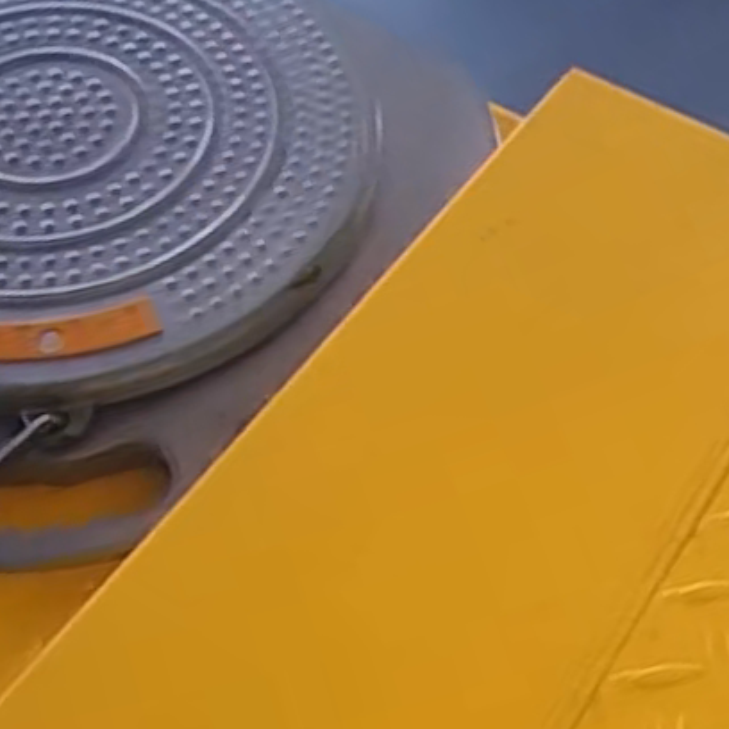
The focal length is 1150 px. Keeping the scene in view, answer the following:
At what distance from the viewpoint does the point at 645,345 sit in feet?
1.77

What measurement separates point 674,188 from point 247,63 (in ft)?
0.76

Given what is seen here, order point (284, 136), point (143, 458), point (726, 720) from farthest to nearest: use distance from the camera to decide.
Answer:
1. point (284, 136)
2. point (143, 458)
3. point (726, 720)

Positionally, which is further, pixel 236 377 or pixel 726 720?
pixel 236 377

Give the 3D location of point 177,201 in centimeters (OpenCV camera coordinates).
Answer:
(-9.0, -7.8, 54.9)

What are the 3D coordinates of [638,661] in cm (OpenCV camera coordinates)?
(10.0, 10.9, 43.0)

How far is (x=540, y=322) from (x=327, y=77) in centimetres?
17.9

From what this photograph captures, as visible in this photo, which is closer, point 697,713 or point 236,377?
point 697,713

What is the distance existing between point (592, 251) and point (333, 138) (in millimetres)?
141

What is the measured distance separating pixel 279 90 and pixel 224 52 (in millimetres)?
40

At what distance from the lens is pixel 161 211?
0.55 metres

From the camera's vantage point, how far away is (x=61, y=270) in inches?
20.72

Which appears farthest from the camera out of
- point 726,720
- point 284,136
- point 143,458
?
point 284,136

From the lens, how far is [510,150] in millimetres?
582

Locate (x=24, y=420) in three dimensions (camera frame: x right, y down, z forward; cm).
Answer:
(-14.4, 2.4, 48.1)

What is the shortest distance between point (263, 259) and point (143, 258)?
56 millimetres

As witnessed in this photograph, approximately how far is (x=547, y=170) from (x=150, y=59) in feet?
0.72

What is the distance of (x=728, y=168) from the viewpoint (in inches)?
22.98

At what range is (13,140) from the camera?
57.0 centimetres

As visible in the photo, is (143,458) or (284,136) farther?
(284,136)

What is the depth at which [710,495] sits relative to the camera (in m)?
0.47

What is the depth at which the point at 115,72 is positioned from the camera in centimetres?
61.1

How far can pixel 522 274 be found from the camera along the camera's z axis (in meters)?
0.55
